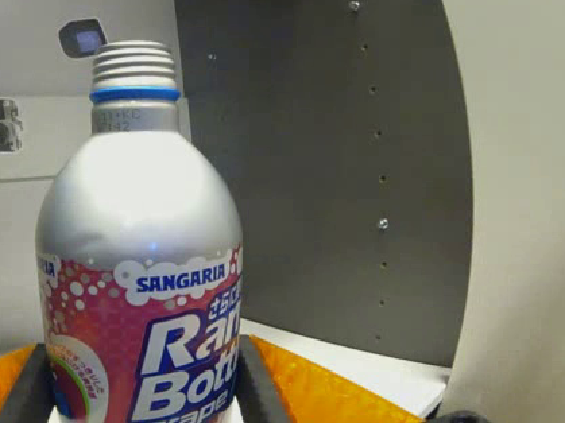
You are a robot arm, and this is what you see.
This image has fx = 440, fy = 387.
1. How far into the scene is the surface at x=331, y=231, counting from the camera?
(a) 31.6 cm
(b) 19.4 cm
(a)
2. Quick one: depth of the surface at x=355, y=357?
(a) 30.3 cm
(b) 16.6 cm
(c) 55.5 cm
(a)
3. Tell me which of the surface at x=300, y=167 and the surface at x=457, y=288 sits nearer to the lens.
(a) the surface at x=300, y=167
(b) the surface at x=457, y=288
(b)
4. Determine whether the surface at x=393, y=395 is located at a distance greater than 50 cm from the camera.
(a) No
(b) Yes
(a)
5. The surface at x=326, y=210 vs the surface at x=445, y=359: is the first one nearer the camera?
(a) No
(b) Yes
(a)
